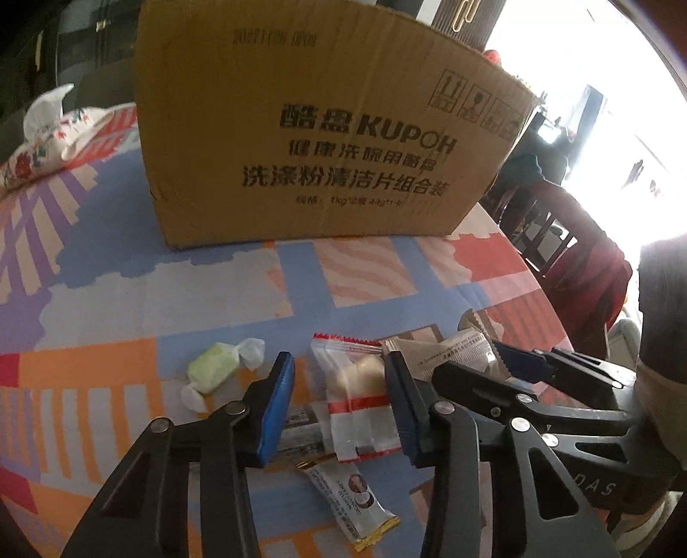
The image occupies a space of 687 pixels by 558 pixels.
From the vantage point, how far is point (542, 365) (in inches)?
4.67

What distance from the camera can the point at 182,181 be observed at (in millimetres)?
106

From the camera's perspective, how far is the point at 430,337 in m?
0.159

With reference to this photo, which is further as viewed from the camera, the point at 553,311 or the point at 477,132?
the point at 553,311

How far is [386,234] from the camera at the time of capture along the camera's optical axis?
197mm

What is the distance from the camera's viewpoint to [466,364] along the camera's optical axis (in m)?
0.123

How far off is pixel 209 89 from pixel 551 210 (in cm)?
57.7

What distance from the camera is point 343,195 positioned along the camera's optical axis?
0.491 ft

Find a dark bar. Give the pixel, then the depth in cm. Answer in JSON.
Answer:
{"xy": [300, 429], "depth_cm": 9.8}

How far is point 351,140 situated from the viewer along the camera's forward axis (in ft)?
0.385

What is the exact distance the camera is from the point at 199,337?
0.123 metres

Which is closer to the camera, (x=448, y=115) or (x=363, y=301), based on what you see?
(x=448, y=115)

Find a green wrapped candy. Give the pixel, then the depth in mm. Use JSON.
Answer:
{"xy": [213, 368], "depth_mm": 108}

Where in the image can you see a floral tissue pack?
(43,142)

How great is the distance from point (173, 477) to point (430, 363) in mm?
123

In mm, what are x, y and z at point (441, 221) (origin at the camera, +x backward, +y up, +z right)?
(-199, 57, 83)

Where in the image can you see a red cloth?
[592, 266]

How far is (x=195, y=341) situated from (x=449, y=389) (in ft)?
0.426

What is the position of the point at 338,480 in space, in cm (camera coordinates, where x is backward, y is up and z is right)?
(-9.3, -8.1, -0.1)

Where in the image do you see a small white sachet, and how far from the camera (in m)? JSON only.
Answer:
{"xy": [356, 502], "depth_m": 0.087}

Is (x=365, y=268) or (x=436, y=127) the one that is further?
(x=365, y=268)

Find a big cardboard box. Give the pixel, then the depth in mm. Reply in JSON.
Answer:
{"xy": [322, 142], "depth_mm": 114}

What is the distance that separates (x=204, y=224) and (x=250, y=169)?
4.6 cm
